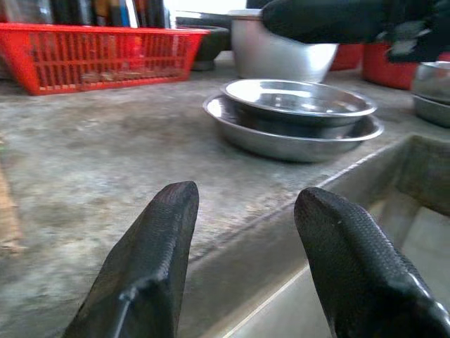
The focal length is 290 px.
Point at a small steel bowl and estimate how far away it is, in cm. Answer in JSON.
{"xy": [305, 103], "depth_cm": 33.2}
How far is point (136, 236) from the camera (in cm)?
6.6
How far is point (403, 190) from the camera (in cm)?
36.7
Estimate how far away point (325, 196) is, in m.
0.09
